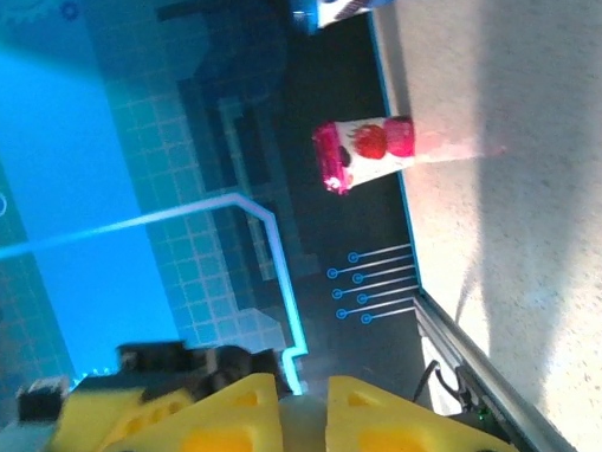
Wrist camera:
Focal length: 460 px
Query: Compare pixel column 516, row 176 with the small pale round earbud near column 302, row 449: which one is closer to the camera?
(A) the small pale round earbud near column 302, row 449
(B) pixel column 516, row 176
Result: A
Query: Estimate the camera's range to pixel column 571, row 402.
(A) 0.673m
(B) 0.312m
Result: B
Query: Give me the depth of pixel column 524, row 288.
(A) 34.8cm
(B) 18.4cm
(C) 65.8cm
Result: A
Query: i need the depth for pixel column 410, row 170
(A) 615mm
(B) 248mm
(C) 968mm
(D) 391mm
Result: A
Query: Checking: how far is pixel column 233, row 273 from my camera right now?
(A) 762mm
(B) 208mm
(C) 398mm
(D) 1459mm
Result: A
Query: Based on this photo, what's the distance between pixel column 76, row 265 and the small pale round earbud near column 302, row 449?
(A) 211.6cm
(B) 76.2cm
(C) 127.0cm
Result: B
